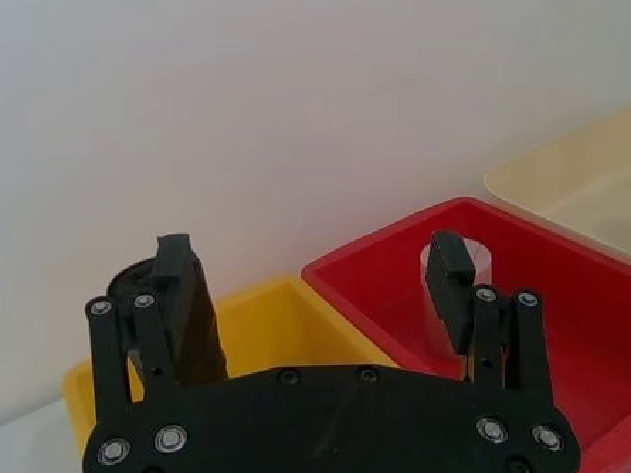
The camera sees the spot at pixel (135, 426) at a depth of 111 mm.
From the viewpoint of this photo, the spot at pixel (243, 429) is 111 mm away.
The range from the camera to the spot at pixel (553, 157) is 558 mm.
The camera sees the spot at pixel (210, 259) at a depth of 466 mm.
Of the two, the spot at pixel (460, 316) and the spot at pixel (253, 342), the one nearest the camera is the spot at pixel (460, 316).
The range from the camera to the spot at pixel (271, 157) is 460 mm.
